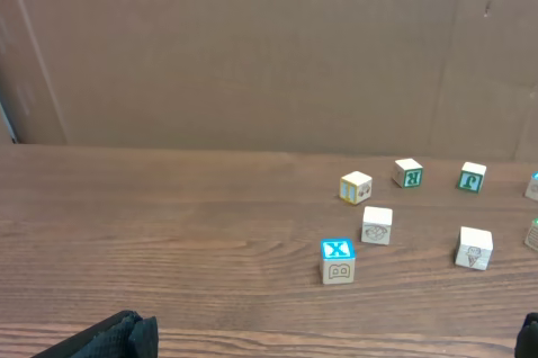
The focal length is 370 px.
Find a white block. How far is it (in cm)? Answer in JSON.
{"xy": [376, 215], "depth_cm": 39.9}
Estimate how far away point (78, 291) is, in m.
0.330
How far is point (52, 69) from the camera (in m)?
0.593
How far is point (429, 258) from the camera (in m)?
0.385
